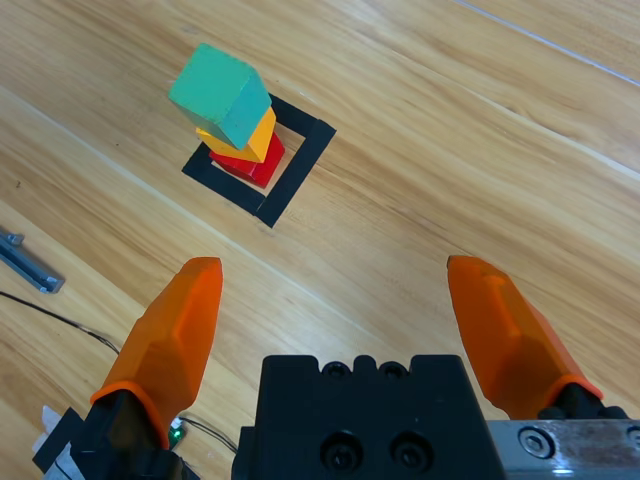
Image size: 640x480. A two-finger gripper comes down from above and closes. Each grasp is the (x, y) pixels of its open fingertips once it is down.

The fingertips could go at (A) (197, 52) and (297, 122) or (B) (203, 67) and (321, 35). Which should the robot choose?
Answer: A

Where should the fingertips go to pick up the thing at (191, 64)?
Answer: [[216, 168], [233, 51]]

